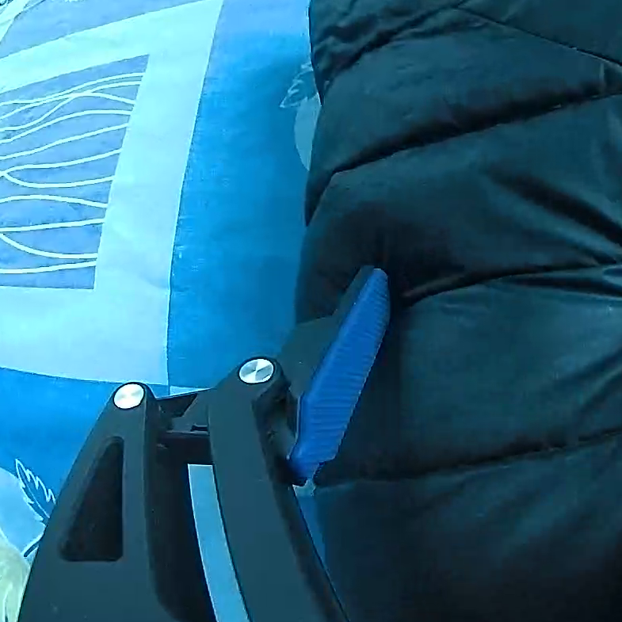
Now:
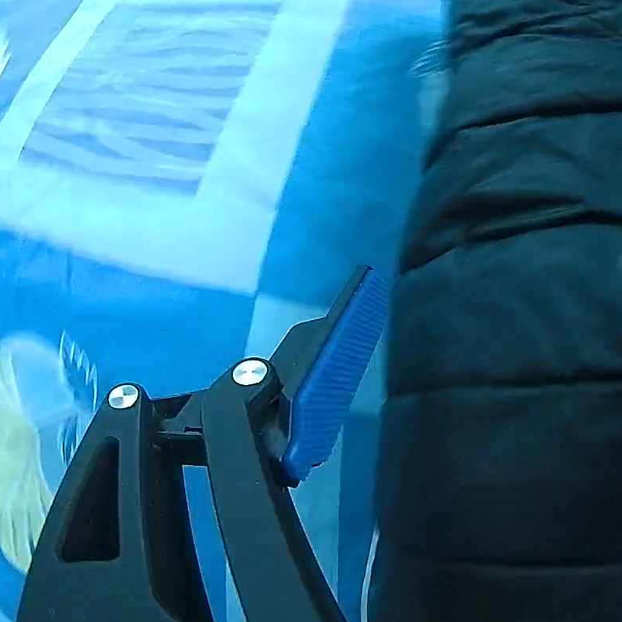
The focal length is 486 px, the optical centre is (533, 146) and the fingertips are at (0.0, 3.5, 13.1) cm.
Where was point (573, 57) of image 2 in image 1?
[446, 61]
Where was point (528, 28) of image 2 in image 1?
[396, 36]
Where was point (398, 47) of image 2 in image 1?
[269, 77]
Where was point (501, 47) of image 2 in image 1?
[369, 64]
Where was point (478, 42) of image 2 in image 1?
[345, 61]
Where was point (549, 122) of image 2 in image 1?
[427, 149]
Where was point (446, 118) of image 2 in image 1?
[320, 158]
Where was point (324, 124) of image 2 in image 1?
[202, 182]
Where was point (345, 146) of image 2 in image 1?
[227, 203]
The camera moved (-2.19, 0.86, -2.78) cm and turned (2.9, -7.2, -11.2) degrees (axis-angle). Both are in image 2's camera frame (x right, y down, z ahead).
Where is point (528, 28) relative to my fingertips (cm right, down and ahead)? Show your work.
Same point in image 1: (396, 36)
Lens distortion: too large to triangulate
Estimated depth ≈ 17.9 cm
Right of the camera = (x − centre x) × depth ÷ focal length = (528 − 533) × 17.9 ÷ 486 = -0.2 cm
Down from the camera = (y − centre y) × depth ÷ focal length = (28 − 146) × 17.9 ÷ 486 = -4.3 cm
Offset = (right, down, depth) − fingertips = (-0.2, -4.3, 17.9) − (0.0, 3.5, 13.1) = (-0.2, -7.8, 4.8) cm
Would the fingertips close on that exact spot? no
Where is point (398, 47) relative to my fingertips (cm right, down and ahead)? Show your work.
Same point in image 1: (269, 77)
Lens distortion: too large to triangulate
Estimated depth ≈ 26.0 cm
Right of the camera ≈ -7.5 cm
Down from the camera ≈ -5.5 cm
Offset = (right, down, depth) − fingertips = (-7.5, -5.5, 26.0) − (0.0, 3.5, 13.1) = (-7.5, -9.0, 12.9) cm
Would the fingertips close on that exact spot? no
